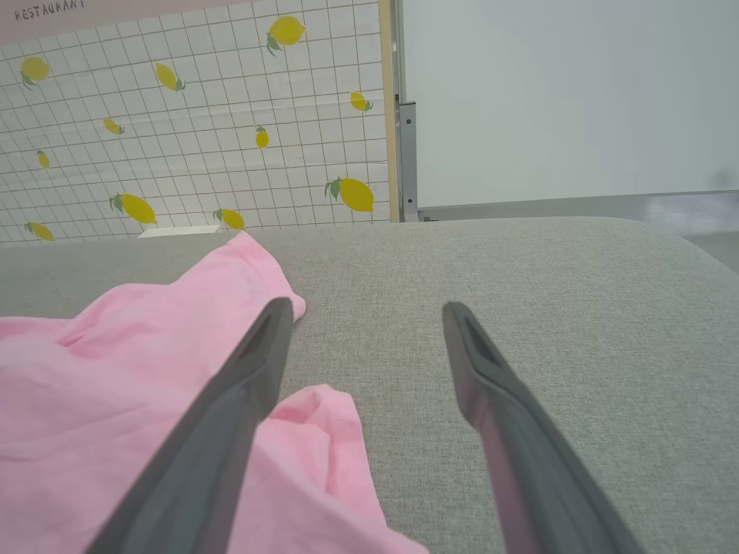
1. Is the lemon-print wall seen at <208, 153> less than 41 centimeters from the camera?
No
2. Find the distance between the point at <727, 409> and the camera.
20.3 centimeters
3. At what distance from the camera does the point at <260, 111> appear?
80.9 centimeters
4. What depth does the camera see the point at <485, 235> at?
39.3 centimeters
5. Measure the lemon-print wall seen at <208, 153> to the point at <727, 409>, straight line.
94.1 centimeters
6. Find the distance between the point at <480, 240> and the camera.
38.3 centimeters
